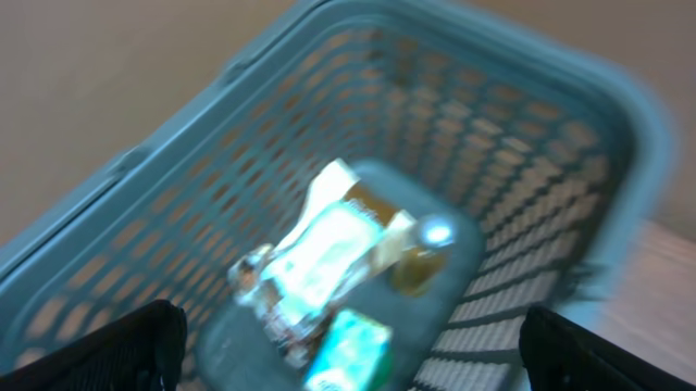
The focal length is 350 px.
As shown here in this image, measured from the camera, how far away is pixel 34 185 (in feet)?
1.02

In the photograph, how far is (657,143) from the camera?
0.23 metres

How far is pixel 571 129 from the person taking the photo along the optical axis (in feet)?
0.94

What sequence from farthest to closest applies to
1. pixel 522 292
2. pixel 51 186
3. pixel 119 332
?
pixel 51 186 > pixel 522 292 > pixel 119 332

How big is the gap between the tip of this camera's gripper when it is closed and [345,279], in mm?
321

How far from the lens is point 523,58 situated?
0.911 feet

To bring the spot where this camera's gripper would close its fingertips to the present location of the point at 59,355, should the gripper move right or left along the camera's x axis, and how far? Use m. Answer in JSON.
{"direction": "left", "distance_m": 0.051}

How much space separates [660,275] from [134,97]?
0.67 metres

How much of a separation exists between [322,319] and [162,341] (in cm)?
33.2

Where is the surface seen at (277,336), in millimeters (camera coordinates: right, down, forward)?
(-82, 161, 405)

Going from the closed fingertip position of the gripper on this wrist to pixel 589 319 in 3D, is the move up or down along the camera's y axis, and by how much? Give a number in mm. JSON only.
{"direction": "down", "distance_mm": 33}

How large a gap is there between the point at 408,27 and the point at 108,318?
1.183ft

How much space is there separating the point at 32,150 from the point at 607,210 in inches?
17.19

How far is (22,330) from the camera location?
8.90 inches

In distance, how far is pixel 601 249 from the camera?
0.20m

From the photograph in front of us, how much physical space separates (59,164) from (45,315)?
5.74 inches

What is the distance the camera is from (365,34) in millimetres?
350

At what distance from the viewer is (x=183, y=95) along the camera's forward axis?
1.269 ft

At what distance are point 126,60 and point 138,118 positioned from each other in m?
0.06

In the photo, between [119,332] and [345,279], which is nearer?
[119,332]

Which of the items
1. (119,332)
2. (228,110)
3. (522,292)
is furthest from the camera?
(228,110)

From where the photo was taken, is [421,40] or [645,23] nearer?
[421,40]

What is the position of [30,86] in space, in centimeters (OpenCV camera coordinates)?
(-24.5, -8.5, 27.0)

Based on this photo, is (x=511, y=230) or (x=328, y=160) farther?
(x=328, y=160)

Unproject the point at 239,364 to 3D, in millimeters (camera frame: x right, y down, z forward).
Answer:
(-128, 197, 411)

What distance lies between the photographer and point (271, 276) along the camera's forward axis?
16.04 inches

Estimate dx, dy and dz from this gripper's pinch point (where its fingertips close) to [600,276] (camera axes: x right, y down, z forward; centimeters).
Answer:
(13.9, 1.0, 9.7)
